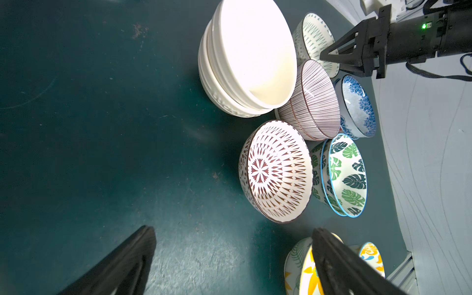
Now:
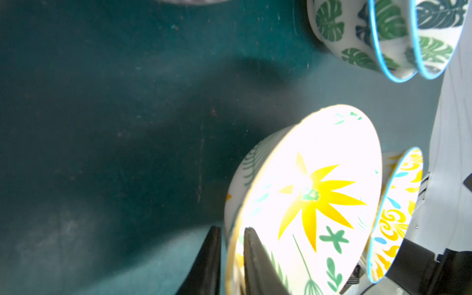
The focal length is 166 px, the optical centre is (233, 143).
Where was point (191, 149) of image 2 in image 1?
[267, 250]
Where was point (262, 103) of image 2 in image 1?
[291, 223]
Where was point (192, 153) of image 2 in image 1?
[267, 252]
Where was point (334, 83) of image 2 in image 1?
[320, 205]
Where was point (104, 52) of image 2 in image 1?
[245, 218]
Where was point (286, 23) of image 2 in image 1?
hidden
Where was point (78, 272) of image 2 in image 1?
out of view
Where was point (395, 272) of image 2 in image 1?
out of view
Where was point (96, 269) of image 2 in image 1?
out of view
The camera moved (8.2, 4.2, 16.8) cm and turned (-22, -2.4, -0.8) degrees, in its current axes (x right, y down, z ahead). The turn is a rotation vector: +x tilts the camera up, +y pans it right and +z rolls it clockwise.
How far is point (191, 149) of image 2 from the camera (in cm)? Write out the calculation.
Same point in image 1: (267, 250)
Lens distortion: small, but non-square pixels can throw off triangulation
Depth by eye ~ 9.9 cm
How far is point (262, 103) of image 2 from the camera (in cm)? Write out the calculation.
Same point in image 1: (291, 223)
Lens distortion: small, but non-square pixels can throw off triangulation
Depth by eye ~ 11.9 cm
